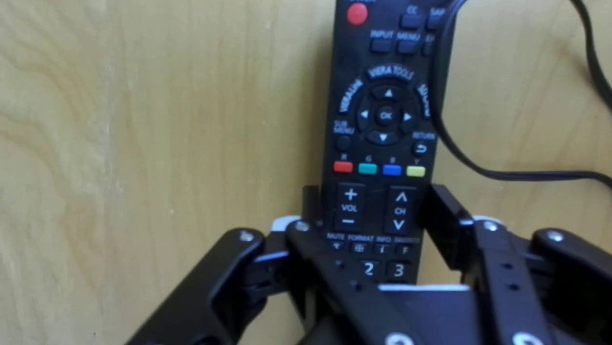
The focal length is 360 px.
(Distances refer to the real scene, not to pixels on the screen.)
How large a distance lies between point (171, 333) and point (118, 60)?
0.14m

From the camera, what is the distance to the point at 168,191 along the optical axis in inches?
7.26

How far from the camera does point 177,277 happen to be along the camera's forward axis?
0.20 meters

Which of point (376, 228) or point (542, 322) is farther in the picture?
point (376, 228)

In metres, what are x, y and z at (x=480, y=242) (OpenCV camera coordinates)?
(0.055, 0.022, 0.113)

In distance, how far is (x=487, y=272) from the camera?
0.09 m

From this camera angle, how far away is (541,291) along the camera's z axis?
4.52 inches

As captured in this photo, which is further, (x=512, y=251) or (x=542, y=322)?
(x=512, y=251)

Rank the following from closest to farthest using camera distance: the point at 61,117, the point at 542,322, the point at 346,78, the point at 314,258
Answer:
the point at 542,322 < the point at 314,258 < the point at 346,78 < the point at 61,117

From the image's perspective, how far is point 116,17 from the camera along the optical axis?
0.17 metres

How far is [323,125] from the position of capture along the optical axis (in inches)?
7.00

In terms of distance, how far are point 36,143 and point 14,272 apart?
74 millimetres

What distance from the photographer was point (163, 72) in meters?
0.17

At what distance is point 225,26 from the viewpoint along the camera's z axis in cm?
16.7

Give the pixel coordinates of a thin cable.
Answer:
(508, 175)

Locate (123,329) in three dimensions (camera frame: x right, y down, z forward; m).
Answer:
(-0.103, 0.089, 0.202)

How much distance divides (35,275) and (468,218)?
8.64 inches

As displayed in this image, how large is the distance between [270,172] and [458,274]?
0.389 ft

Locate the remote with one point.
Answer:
(385, 143)
